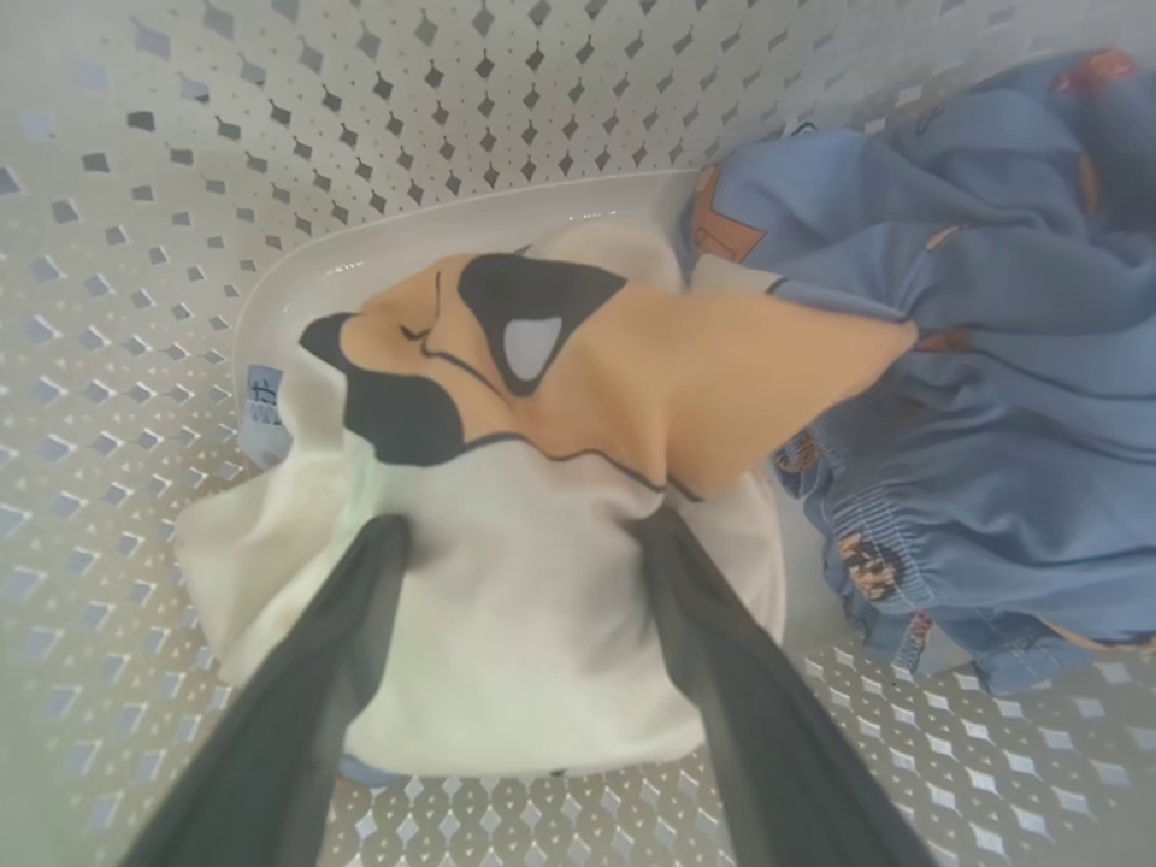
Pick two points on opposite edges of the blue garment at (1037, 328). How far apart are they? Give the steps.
Actual size ~ 13.1 cm
Edge pixels: (950, 99), (1154, 635)
Apparent size = sqrt((1154 - 950)**2 + (635 - 99)**2) = 574 px
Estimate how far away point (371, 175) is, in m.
0.179
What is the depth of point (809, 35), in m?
0.151
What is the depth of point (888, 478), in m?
0.145
